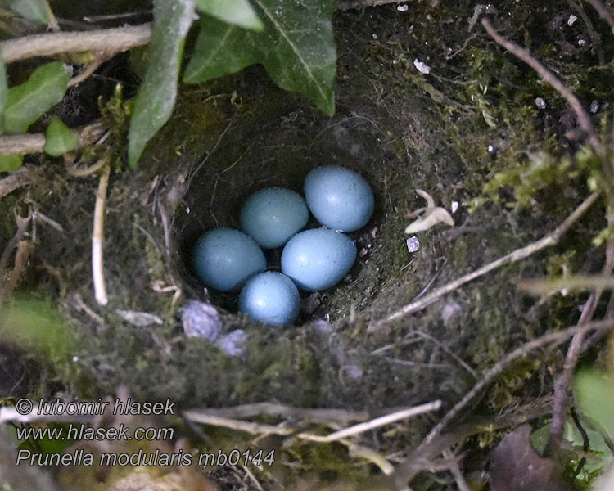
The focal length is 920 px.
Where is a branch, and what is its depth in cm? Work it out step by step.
Position in the image: (493, 264)
Endpoints: (372, 328), (598, 195)
Apparent span = √((598 - 372)² + (328 - 195)²) = 262 px
Physical span ≈ 5.7 cm
Depth = focal length · physical span / apparent span = 920 · 5.7 / 262 = 20.0 cm
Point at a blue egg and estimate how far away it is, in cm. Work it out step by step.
Position in the image: (318, 259)
Endpoints: (282, 268), (355, 249)
Apparent span = √((355 - 282)² + (268 - 249)²) = 75 px
Physical span ≈ 2.0 cm
Depth = focal length · physical span / apparent span = 920 · 2.0 / 75 = 24.5 cm
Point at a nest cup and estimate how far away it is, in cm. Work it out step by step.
Position in the image: (280, 170)
Endpoints: (178, 239), (381, 137)
Apparent span = √((381 - 178)² + (239 - 137)²) = 227 px
Physical span ≈ 6.3 cm
Depth = focal length · physical span / apparent span = 920 · 6.3 / 227 = 25.5 cm
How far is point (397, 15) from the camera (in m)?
0.225
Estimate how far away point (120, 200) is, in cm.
21.0
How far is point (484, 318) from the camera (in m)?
0.199
